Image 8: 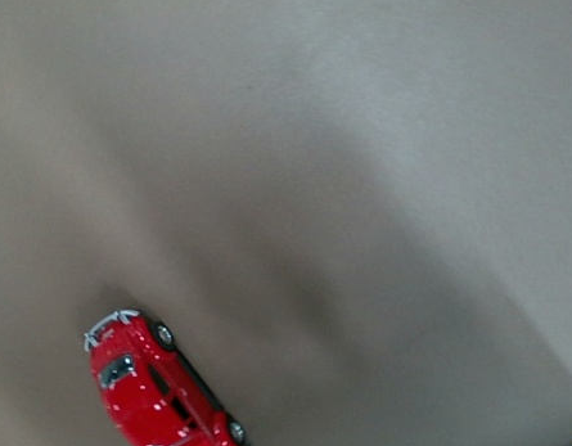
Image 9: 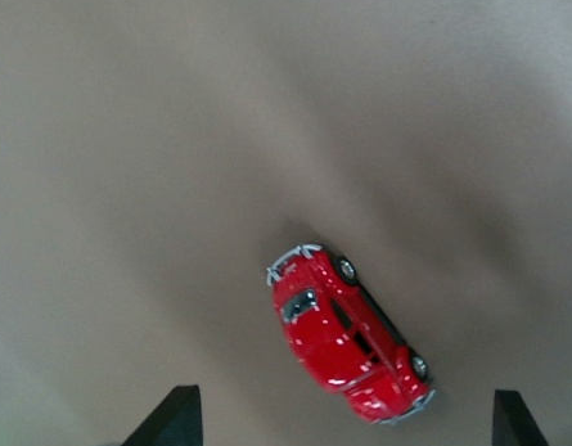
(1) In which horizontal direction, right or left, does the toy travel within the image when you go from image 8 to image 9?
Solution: right
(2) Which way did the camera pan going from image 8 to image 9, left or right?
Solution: left
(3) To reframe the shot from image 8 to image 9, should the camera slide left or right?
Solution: left
